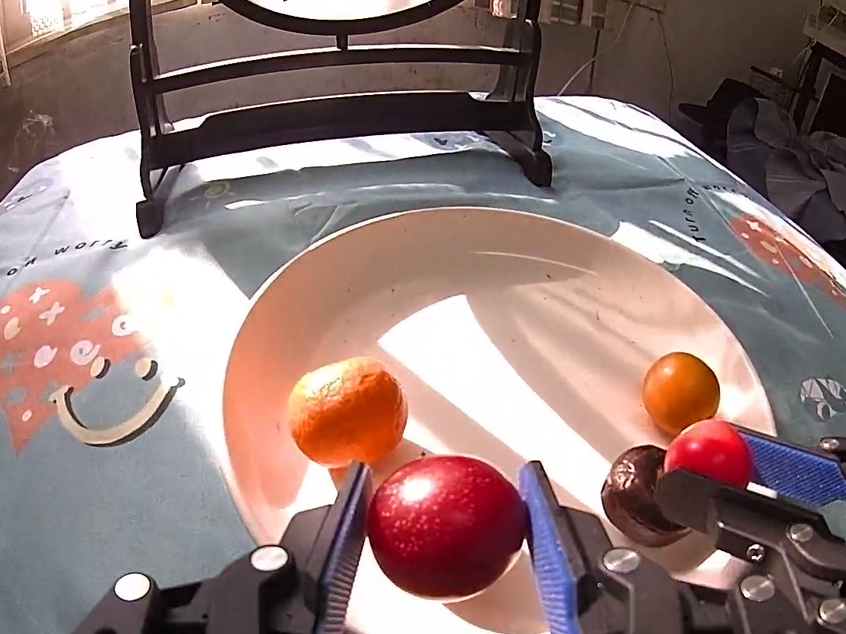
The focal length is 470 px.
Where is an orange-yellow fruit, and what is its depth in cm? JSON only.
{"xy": [348, 410], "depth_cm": 15.8}
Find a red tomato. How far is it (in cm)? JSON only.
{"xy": [711, 448], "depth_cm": 12.4}
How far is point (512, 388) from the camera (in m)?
0.224
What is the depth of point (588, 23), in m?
0.759
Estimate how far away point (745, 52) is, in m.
0.970
